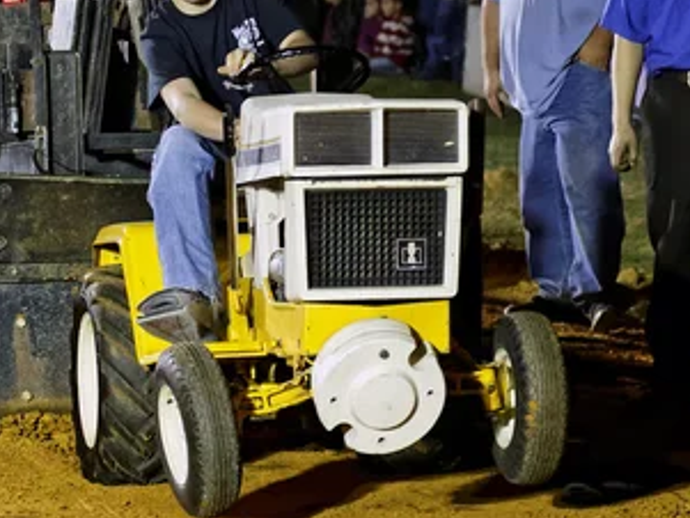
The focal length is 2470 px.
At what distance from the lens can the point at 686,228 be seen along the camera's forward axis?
26.6 ft

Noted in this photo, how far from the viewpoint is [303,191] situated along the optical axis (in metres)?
6.66

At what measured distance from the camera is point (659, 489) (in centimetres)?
743

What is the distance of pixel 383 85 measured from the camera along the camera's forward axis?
1933cm

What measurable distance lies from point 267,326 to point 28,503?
3.06ft

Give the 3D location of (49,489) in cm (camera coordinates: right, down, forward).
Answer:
(-89, 69, 743)

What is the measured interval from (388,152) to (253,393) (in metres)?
0.79

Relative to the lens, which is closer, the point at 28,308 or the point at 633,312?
the point at 28,308

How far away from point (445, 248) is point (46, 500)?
145 cm

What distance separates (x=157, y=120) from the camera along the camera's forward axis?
28.3 feet

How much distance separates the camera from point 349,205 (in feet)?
22.1

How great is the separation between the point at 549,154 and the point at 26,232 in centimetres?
254

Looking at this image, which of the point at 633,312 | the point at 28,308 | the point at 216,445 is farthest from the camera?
the point at 633,312

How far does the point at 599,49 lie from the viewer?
31.5 feet

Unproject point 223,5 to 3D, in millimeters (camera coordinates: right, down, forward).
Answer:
(-374, -781, 7603)

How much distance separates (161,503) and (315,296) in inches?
36.5

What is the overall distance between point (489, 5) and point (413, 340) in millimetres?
3531

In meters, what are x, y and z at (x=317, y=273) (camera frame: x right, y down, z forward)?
(-0.07, 0.04, 6.71)

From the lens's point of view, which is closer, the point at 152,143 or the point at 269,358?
the point at 269,358

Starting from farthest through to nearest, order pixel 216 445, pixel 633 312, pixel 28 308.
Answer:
pixel 633 312, pixel 28 308, pixel 216 445

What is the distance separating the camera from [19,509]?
716 cm

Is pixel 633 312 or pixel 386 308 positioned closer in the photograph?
pixel 386 308

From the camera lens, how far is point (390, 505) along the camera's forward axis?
723 cm
